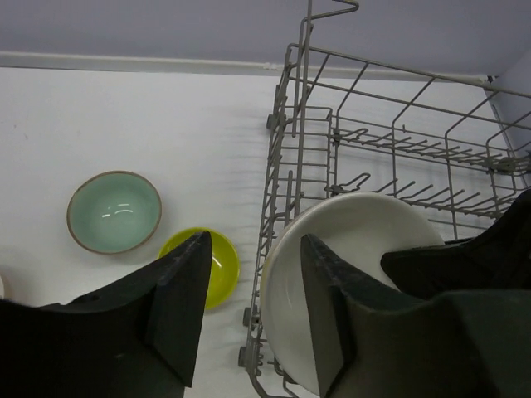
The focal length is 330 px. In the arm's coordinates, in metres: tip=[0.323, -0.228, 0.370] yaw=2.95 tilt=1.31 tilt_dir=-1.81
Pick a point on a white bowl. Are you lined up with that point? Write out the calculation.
White bowl: at (362, 225)
Spot straight below the gripper: (216, 313)
Offset right in the picture ≈ 0.072 m
Offset up in the picture ≈ 0.023 m
Picture right, in the arm's axes = (cos(yaw), sin(yaw)) = (cos(2.95), sin(2.95)) = (-0.982, 0.190)
Picture up, in the arm's axes = (-sin(yaw), cos(yaw)) = (-0.190, -0.982)
Move = offset right · picture right + offset up · picture up = 0.072 · (-0.982, 0.190) + 0.023 · (-0.190, -0.982) = (-0.075, -0.009) m
New position = tip + move = (0.323, -0.228) + (-0.075, -0.009) = (0.248, -0.237) m
Length of the move = √((-0.075)² + (-0.009)²) = 0.076 m
Lined up (within 0.02 m)? 0.076 ≥ 0.02, so no
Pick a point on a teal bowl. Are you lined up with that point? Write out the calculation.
Teal bowl: at (114, 211)
Spot straight below the gripper: (216, 313)
Offset right in the picture ≈ -0.158 m
Offset up in the picture ≈ 0.137 m
Picture right, in the arm's axes = (cos(yaw), sin(yaw)) = (cos(2.95), sin(2.95)) = (-0.982, 0.190)
Picture up, in the arm's axes = (-sin(yaw), cos(yaw)) = (-0.190, -0.982)
Move = offset right · picture right + offset up · picture up = -0.158 · (-0.982, 0.190) + 0.137 · (-0.190, -0.982) = (0.129, -0.165) m
New position = tip + move = (0.323, -0.228) + (0.129, -0.165) = (0.452, -0.393) m
Length of the move = √(0.129² + (-0.165)²) = 0.209 m
Lined up (within 0.02 m)? 0.209 ≥ 0.02, so no
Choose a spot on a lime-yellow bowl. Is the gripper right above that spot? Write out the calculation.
Lime-yellow bowl: at (224, 274)
Spot straight below the gripper: (216, 313)
Offset right in the picture ≈ 0.007 m
Offset up in the picture ≈ 0.053 m
Picture right, in the arm's axes = (cos(yaw), sin(yaw)) = (cos(2.95), sin(2.95)) = (-0.982, 0.190)
Picture up, in the arm's axes = (-sin(yaw), cos(yaw)) = (-0.190, -0.982)
Move = offset right · picture right + offset up · picture up = 0.007 · (-0.982, 0.190) + 0.053 · (-0.190, -0.982) = (-0.017, -0.051) m
New position = tip + move = (0.323, -0.228) + (-0.017, -0.051) = (0.306, -0.279) m
Length of the move = √((-0.017)² + (-0.051)²) = 0.054 m
Lined up (within 0.02 m)? 0.054 ≥ 0.02, so no
